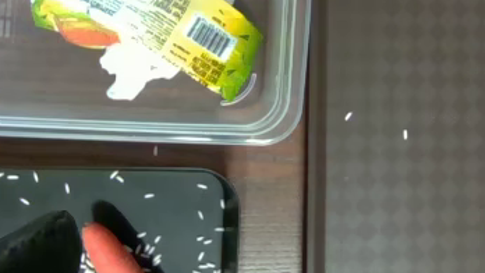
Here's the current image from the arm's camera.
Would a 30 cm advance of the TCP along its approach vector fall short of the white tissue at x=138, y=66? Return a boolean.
False
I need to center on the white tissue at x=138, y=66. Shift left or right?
Left.
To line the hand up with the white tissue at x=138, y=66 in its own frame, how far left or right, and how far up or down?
Left: 9.9 cm and down: 5.2 cm.
